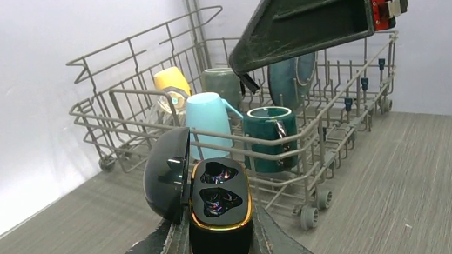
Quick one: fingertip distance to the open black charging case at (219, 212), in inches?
1.2
